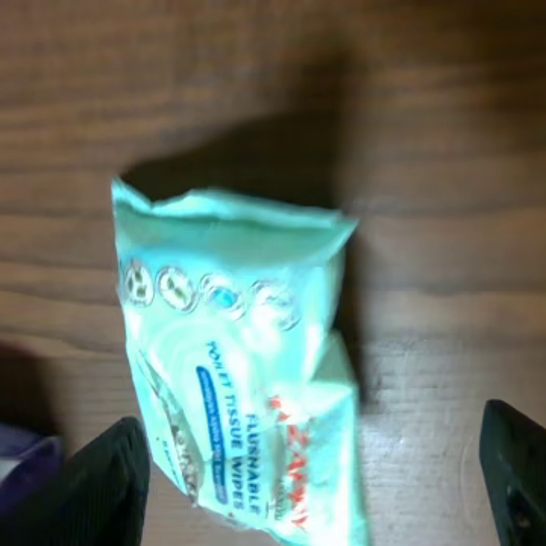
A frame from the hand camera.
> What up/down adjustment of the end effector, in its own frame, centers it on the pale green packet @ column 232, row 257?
Up by 24 mm
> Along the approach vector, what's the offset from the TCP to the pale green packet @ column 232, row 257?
~39 mm
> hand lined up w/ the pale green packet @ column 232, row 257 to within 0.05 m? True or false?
True
